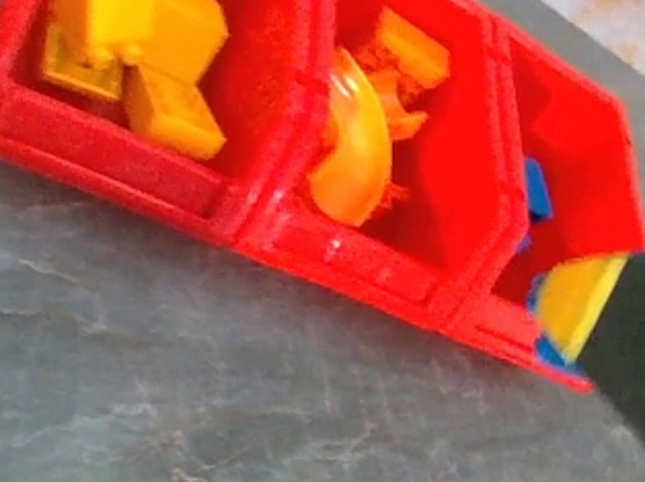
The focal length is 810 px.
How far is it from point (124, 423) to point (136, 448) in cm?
1.1

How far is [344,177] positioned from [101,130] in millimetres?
119

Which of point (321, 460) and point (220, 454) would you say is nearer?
point (220, 454)

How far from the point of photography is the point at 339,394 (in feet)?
1.259

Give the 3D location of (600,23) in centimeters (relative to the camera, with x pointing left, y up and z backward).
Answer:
(-25.4, 19.9, -74.7)

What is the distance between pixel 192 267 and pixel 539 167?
0.256 meters

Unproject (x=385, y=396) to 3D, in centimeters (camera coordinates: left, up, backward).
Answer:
(-3.0, -7.7, -40.1)

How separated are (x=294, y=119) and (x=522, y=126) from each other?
0.804ft

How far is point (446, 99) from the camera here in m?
0.441

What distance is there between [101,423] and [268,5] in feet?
0.664

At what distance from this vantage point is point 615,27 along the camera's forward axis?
0.750 m

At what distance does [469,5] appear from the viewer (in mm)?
444

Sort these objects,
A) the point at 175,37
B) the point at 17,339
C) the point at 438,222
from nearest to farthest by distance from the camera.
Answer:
the point at 17,339 < the point at 175,37 < the point at 438,222

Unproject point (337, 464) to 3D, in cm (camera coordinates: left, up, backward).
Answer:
(-0.7, -10.1, -36.8)

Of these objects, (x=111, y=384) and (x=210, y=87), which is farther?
(x=210, y=87)

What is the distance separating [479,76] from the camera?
0.428 meters

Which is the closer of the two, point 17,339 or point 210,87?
point 17,339

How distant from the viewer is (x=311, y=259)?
14.05 inches

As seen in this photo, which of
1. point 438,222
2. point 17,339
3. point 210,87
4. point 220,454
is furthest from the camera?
point 438,222

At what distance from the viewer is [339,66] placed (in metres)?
0.386

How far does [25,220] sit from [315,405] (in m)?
0.153

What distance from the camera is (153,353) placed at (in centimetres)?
33.0

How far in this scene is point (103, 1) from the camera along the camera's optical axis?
31.2 cm
